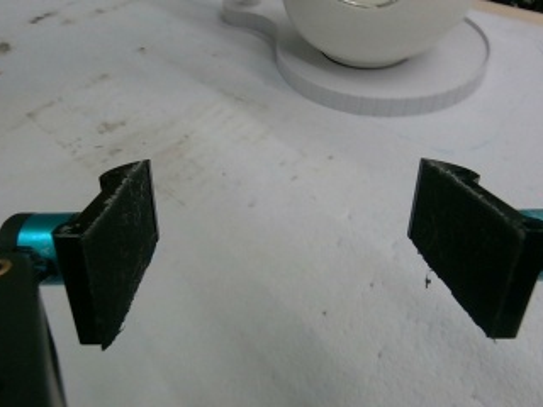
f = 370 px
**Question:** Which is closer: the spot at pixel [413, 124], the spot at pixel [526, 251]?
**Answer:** The spot at pixel [526, 251]

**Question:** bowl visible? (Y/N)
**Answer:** Y

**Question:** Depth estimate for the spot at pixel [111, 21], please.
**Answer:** 38.8 cm

